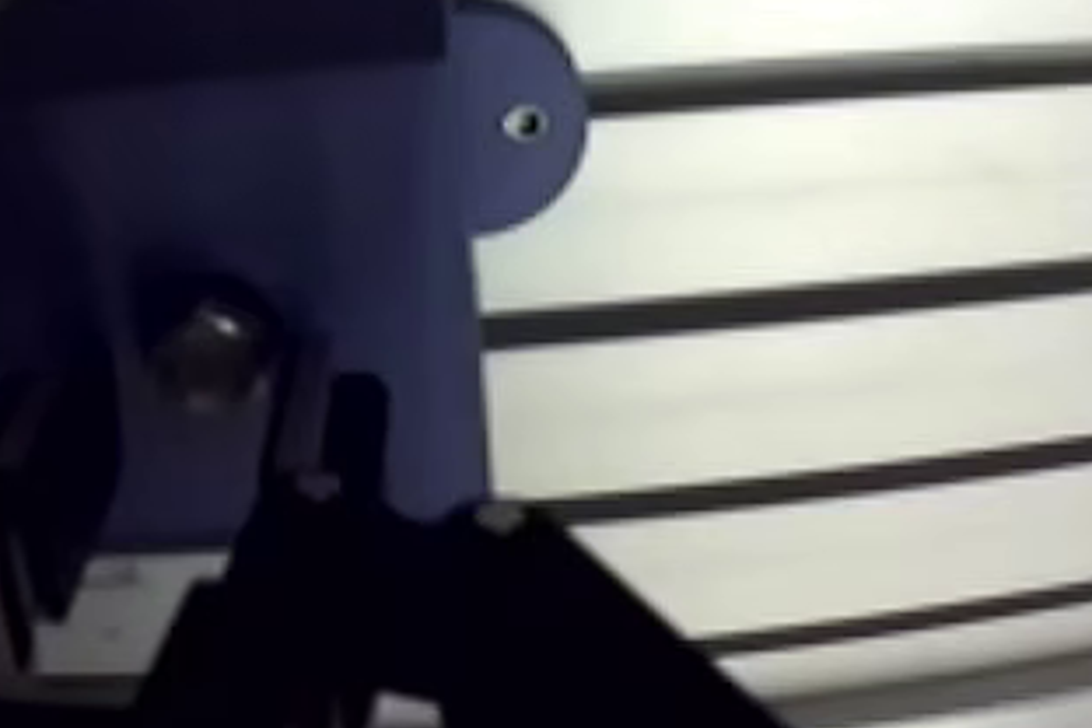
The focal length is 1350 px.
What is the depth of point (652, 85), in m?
0.25
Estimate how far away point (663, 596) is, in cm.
31.0
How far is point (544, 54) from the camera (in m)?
0.23
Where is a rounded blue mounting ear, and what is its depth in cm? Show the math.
Position in the image: (512, 61)
Opposite edges: (513, 4), (528, 214)
Span in pixels = sqrt((528 - 513)^2 + (214 - 4)^2) = 211 px
True span ≈ 3.9 cm
Depth = focal length * true span / span in pixels = 1350 * 3.9 / 211 = 25.0 cm
